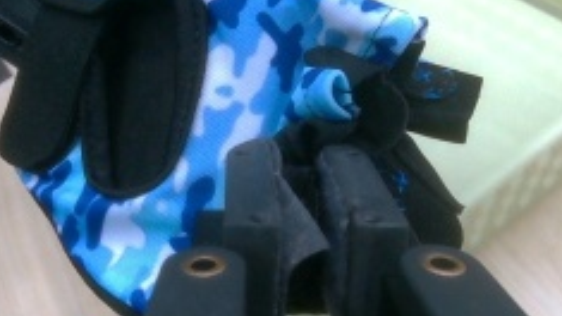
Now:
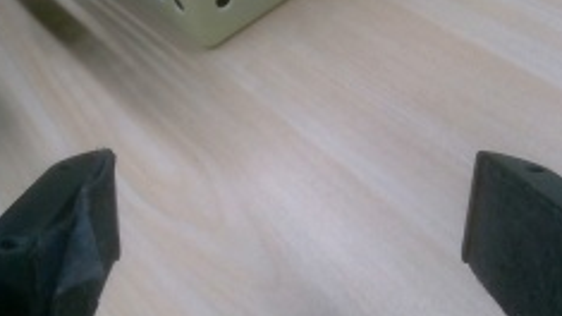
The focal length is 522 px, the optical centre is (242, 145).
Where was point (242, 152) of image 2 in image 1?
out of view
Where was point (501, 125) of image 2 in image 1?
out of view
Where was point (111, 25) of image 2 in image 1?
hidden
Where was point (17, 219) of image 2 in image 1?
on the gripper
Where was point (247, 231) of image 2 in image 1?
out of view
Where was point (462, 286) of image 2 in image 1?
out of view
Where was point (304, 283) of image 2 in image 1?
out of view
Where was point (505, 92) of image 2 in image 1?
out of view
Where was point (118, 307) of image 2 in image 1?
out of view
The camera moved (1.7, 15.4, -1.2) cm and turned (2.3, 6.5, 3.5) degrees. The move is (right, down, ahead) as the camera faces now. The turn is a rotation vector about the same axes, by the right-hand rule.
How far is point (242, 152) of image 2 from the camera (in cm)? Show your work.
Match in image 1: out of view, so can't triangulate
Depth by eye ≈ 19.6 cm
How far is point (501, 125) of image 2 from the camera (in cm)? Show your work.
Match in image 1: out of view, so can't triangulate
Depth by eye ≈ 18.3 cm
